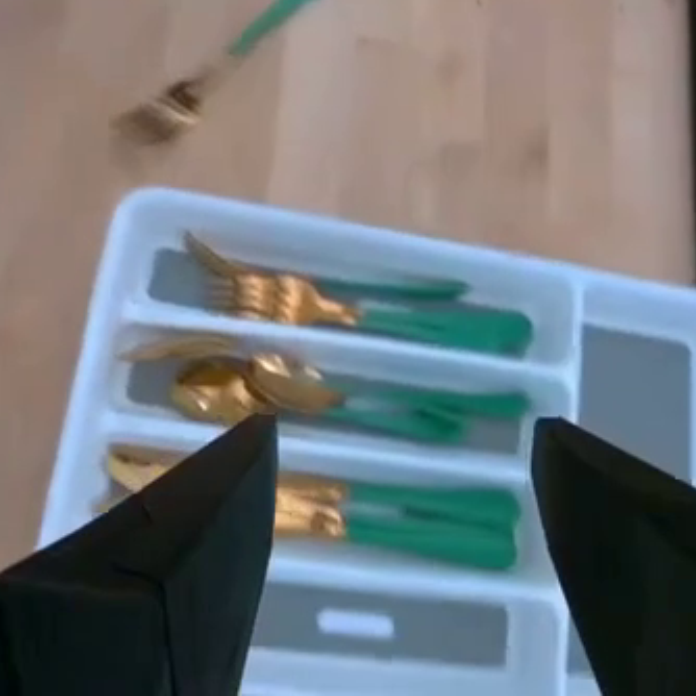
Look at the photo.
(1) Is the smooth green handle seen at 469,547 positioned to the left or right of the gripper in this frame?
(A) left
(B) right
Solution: (B) right
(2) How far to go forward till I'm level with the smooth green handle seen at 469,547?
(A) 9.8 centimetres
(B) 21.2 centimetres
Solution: (B) 21.2 centimetres
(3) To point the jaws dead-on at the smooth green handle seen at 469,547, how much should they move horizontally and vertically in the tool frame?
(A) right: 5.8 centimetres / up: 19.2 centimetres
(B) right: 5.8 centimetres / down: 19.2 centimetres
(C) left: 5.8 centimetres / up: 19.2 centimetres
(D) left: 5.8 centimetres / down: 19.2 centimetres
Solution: (B) right: 5.8 centimetres / down: 19.2 centimetres
